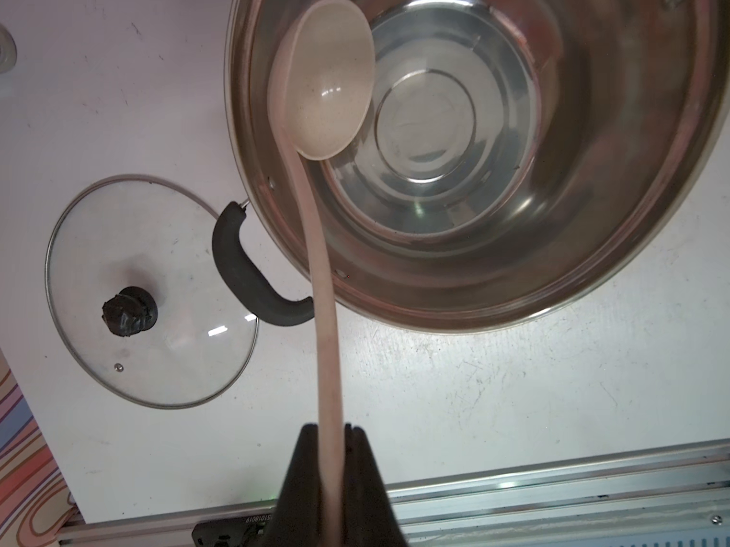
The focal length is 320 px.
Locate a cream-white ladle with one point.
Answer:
[332,81]

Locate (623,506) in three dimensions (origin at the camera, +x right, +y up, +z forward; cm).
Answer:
(27.1, -23.1, 37.5)

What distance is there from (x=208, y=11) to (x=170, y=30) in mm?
40

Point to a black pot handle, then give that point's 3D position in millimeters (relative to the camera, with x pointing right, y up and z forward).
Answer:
(242, 279), at (-77, -3, 194)

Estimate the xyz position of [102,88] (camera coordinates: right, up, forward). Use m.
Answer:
(-0.256, 0.169, 0.285)

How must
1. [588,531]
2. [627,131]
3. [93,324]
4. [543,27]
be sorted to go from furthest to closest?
[588,531] > [93,324] > [543,27] > [627,131]

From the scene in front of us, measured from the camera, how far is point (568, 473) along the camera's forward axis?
370mm

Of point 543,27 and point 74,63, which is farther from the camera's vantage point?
point 74,63

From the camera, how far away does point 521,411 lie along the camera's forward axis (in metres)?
0.363

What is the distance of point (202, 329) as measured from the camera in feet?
1.128

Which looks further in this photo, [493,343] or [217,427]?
[217,427]

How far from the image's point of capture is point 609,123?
238mm

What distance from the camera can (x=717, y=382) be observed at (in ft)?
1.133

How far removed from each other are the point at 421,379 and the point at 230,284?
0.787 feet

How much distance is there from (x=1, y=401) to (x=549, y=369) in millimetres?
677

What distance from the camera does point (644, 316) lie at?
1.095 ft

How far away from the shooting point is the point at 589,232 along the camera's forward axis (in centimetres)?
22.6

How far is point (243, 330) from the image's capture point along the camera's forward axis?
34.5 cm

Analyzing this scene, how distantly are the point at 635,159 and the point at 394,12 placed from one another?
0.658 ft
